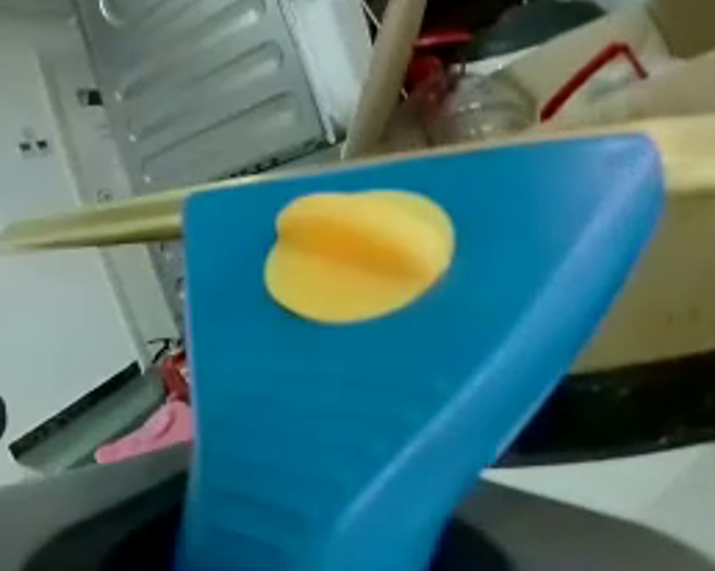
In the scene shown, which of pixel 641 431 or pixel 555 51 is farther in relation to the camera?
pixel 555 51

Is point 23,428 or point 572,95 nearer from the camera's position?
point 572,95

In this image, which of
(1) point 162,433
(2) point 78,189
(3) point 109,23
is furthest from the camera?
(2) point 78,189

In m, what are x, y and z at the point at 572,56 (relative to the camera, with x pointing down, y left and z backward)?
(-0.420, -0.427, -0.711)

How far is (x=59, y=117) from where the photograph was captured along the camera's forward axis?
6.325ft

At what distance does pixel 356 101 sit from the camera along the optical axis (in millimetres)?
667

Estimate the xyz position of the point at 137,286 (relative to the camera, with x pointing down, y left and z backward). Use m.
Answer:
(0.032, 1.359, -2.374)

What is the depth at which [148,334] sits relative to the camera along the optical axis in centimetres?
240.9

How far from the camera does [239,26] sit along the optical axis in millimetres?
610

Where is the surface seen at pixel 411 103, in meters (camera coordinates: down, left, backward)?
(-0.301, -0.098, -0.668)

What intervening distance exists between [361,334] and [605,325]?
390 millimetres

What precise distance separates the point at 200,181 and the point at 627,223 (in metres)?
0.78

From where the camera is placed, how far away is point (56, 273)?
1.86 m

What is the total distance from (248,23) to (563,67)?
1.938 feet

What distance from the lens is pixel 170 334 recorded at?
2.58 metres

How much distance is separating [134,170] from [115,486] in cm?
86.5

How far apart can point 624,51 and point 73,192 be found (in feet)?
8.30

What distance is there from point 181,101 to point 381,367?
0.79 metres

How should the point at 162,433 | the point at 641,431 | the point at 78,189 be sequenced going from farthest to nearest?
the point at 78,189 > the point at 162,433 > the point at 641,431

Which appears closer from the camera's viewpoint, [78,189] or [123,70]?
[123,70]

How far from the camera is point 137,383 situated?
2.20 meters

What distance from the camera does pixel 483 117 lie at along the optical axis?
583mm

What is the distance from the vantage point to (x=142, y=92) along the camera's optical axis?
69.9 cm
